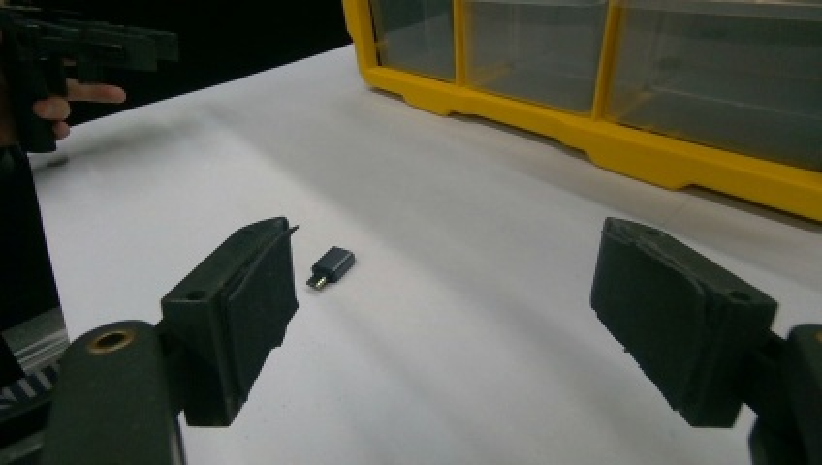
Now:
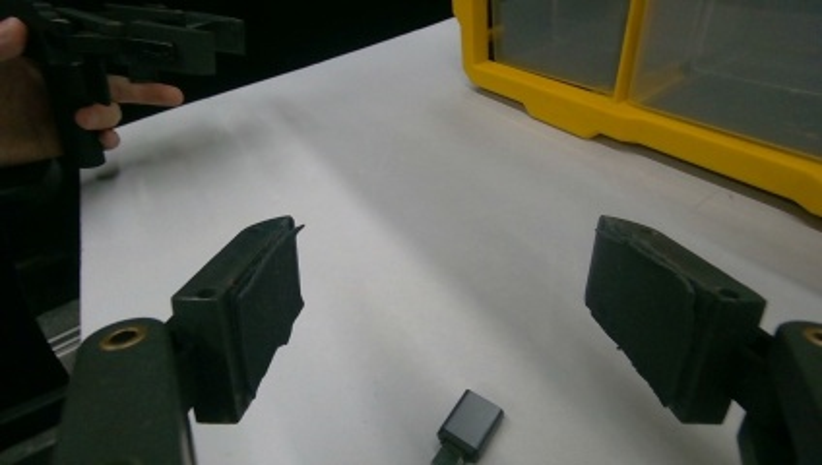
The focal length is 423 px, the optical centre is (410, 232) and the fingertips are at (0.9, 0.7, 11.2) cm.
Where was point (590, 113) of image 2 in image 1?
[442, 96]
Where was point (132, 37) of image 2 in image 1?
[89, 40]
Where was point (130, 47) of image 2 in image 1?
[87, 48]
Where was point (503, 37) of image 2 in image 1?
[387, 48]
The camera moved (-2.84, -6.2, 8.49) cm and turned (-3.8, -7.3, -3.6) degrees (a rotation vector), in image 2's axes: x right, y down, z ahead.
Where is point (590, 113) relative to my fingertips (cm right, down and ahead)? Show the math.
Same point in image 1: (442, 96)
Lens distortion: small
Without the rotation = (442, 96) rotated by (3.8, 7.3, 3.6) degrees = (508, 65)
Shift in x = 508 - 590 = -82 px
Pixels from centre = 508 - 410 = 98 px
Depth = (focal length * move right - pixels from centre * move ahead) / shift = (423 * (-2.84) - 98 * 8.49) / (-82) = (-1201.32 - 832.02) / (-82) = -2033.34 / (-82) = 24.8 cm
Right of the camera = (x - centre x) * depth / focal length = (590 - 410) * 24.8 / 423 = 10.6 cm
Down from the camera = (y - centre y) * depth / focal length = (113 - 232) * 24.8 / 423 = -7.0 cm
Offset = (right, down, depth) - fingertips = (10.6, -7.0, 24.8) - (0.9, 0.7, 11.2) = (9.7, -7.7, 13.6) cm
If I closed now, would that point be between the fingertips? no
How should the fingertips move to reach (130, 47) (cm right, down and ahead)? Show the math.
Same point in image 1: (87, 48)
Lens distortion: small
Without the rotation = (87, 48) rotated by (3.8, 7.3, 3.6) degrees = (169, 13)
Shift in x = 169 - 130 = 39 px
Pixels from centre = 169 - 410 = -241 px
Depth = (focal length * move right - pixels from centre * move ahead) / shift = (423 * (-2.84) - (-241) * 8.49) / 39 = (-1201.32 - (-2046.09)) / 39 = 844.77 / 39 = 21.7 cm
Right of the camera ~ -14.5 cm
Down from the camera ~ -9.6 cm
Offset = (right, down, depth) - fingertips = (-14.5, -9.6, 21.7) - (0.9, 0.7, 11.2) = (-15.4, -10.3, 10.5) cm
If I closed now, would that point be between the fingertips? no
